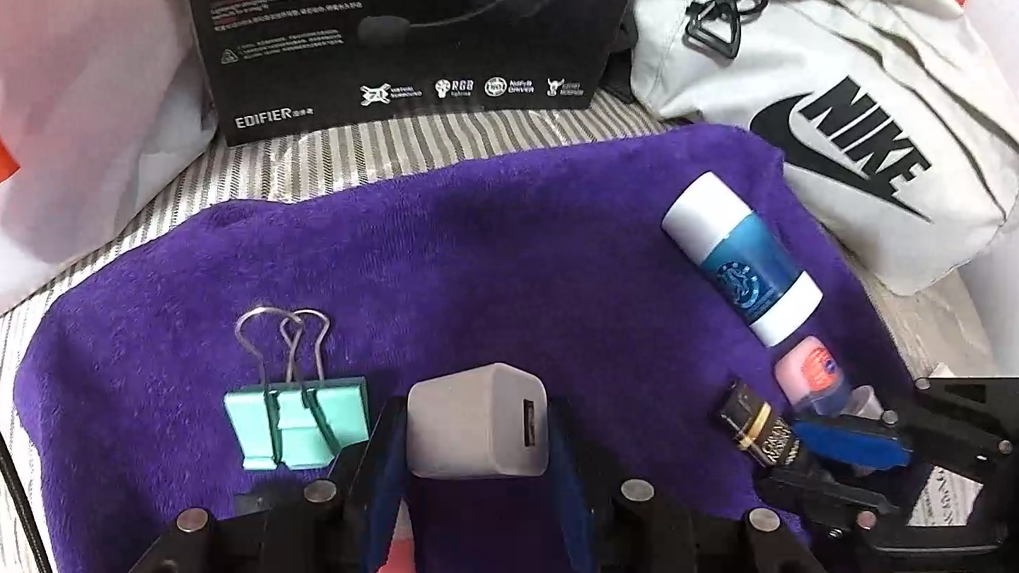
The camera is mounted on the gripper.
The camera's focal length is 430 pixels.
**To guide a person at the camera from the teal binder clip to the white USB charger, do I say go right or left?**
right

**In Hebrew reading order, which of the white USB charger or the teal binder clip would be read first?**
the white USB charger

